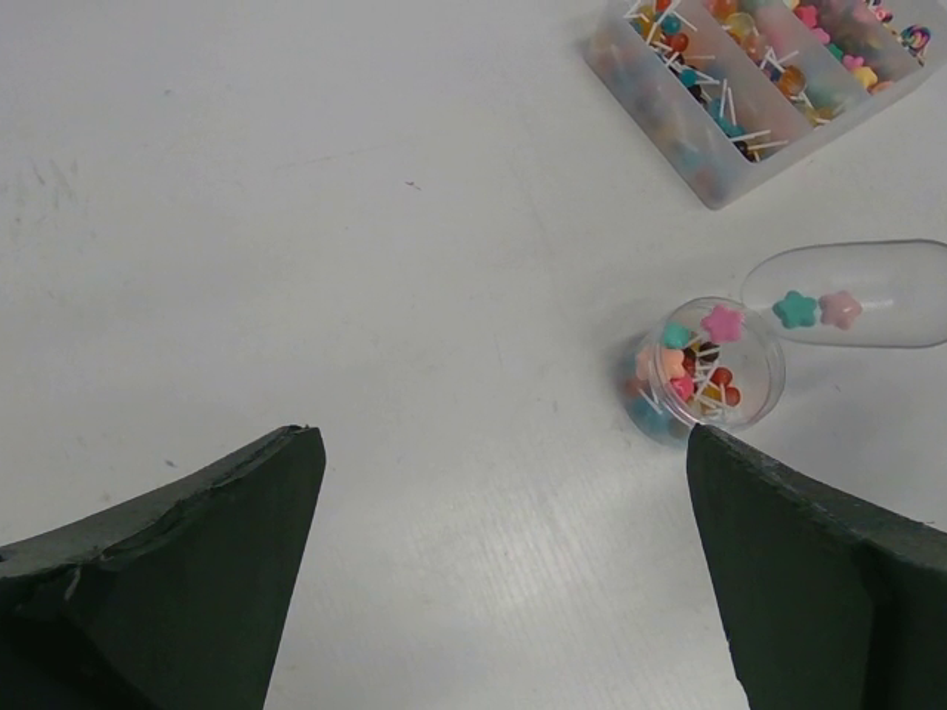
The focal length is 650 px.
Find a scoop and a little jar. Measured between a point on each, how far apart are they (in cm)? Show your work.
Scoop: pixel (866, 295), depth ≈ 33.8 cm
Little jar: pixel (705, 366), depth ≈ 40.6 cm
Difference across the image ≈ 7.6 cm
Depth difference = 40.6 - 33.8 = 6.8 cm
Distance = sqrt(difference across the image^2 + depth difference^2) = sqrt(7.6^2 + 6.8^2) = 10.2 cm
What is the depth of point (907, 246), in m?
0.345
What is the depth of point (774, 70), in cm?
52.0
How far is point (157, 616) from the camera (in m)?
0.082
